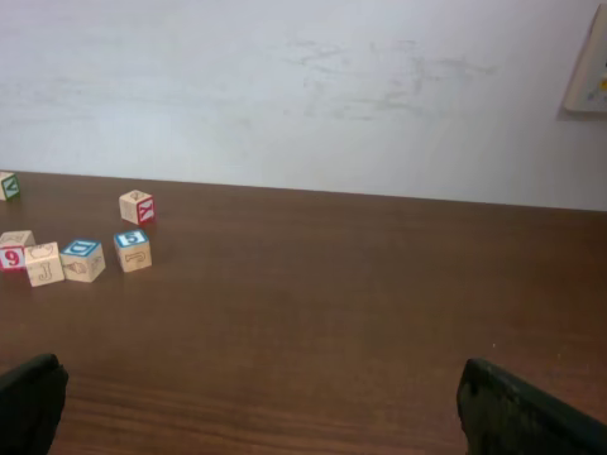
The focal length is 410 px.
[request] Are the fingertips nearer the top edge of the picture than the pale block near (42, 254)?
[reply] No.
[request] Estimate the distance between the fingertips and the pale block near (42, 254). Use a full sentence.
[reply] The pale block near (42, 254) sits 0.372 metres from the gripper's fingertips.
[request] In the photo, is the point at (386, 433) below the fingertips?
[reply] Yes.
